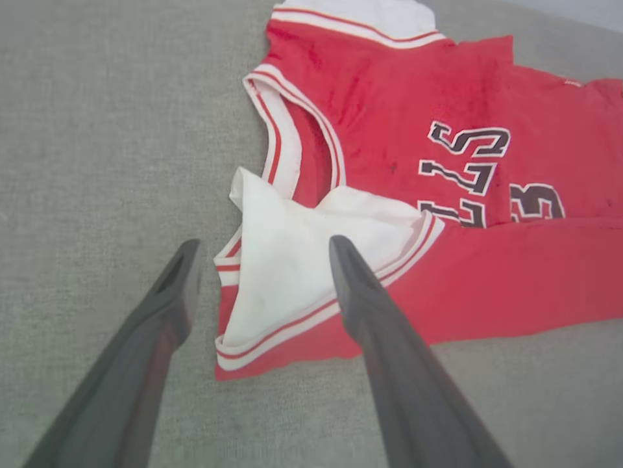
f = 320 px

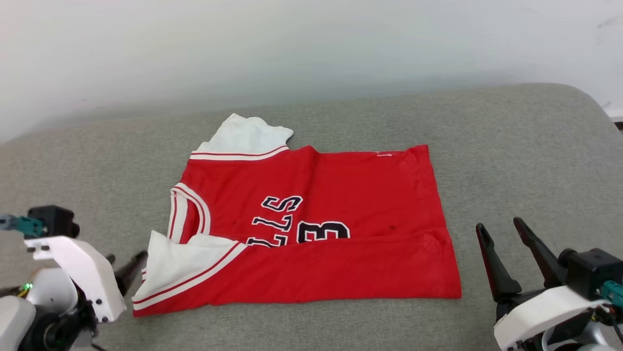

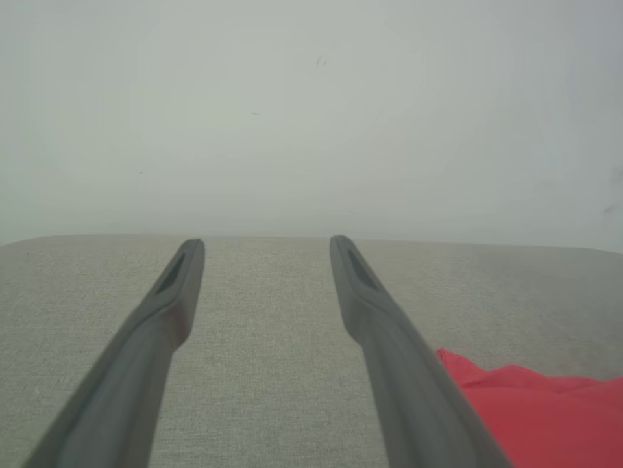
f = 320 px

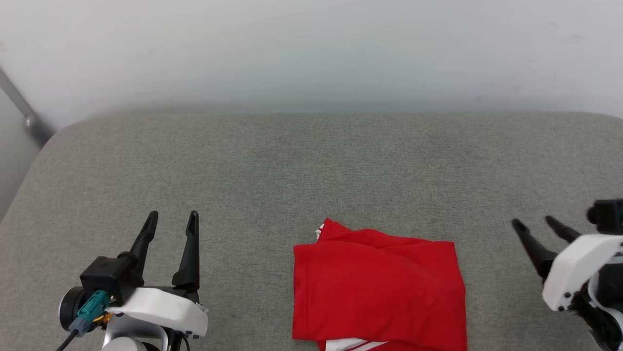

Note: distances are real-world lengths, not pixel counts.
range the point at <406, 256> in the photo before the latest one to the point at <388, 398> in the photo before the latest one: 43.9 cm
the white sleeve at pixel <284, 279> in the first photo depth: 17.4 cm
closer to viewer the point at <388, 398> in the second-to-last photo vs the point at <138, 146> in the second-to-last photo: the point at <388, 398> in the second-to-last photo
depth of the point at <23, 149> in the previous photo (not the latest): 51.4 cm
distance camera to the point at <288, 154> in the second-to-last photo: 59.6 cm
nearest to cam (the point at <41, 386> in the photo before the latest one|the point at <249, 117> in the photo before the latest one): the point at <41, 386> in the photo before the latest one
